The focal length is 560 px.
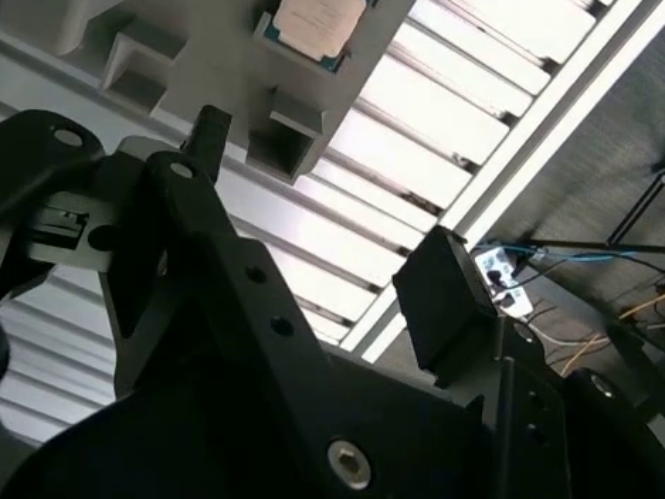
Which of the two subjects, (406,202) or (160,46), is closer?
(160,46)

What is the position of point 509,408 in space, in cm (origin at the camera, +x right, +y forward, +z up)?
(2.7, 8.8, -2.4)

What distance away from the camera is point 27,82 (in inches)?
13.51

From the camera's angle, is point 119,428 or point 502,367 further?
point 502,367

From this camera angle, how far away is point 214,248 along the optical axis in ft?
0.283

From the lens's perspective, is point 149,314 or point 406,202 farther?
point 406,202

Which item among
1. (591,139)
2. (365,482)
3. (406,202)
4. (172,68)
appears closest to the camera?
(365,482)

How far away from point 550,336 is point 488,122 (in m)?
1.351

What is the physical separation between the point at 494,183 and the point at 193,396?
0.359 metres

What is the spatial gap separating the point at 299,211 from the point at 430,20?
6.09 inches

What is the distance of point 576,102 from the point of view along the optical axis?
14.39 inches

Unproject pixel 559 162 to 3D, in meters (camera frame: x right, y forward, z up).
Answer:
(0.515, 1.302, 0.200)

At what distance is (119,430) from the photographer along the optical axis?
63 millimetres

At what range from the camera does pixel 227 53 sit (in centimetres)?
33.3

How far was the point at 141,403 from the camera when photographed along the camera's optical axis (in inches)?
2.67

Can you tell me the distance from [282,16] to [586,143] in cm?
114.4

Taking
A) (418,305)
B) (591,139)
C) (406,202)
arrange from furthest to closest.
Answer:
(591,139)
(406,202)
(418,305)

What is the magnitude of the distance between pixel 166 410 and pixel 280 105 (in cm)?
28.0

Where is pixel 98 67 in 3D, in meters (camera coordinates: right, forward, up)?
(-0.146, 0.335, 0.114)

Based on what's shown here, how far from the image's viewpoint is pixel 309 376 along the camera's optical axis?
0.236ft

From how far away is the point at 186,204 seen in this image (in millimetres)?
98

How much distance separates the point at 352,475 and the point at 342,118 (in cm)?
31.8

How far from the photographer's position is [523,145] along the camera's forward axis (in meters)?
0.383
